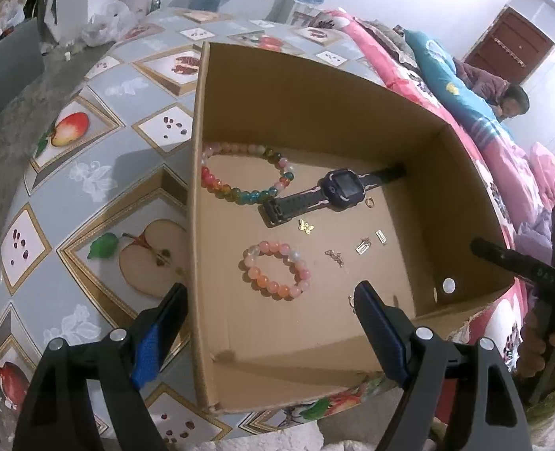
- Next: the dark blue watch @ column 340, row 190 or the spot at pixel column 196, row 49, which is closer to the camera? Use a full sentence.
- Of the dark blue watch @ column 340, row 190 and the spot at pixel column 196, row 49, the lower depth value goes to the dark blue watch @ column 340, row 190.
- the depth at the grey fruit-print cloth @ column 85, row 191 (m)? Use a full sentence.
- In this image, the depth of the grey fruit-print cloth @ column 85, row 191 is roughly 0.172m.
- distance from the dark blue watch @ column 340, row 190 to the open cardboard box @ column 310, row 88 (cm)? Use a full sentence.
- Going straight from the dark blue watch @ column 340, row 190 to the open cardboard box @ column 310, row 88 covers 10.9cm.
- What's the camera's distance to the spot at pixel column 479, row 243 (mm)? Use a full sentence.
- The distance between the lens and the spot at pixel column 479, row 243 is 180mm.
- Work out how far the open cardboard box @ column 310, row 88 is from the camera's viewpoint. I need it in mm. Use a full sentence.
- In camera coordinates, the open cardboard box @ column 310, row 88 has a depth of 196mm.
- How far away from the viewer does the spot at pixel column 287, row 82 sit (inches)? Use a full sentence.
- Relative to the camera, the spot at pixel column 287, row 82 sits at a depth of 7.3in.
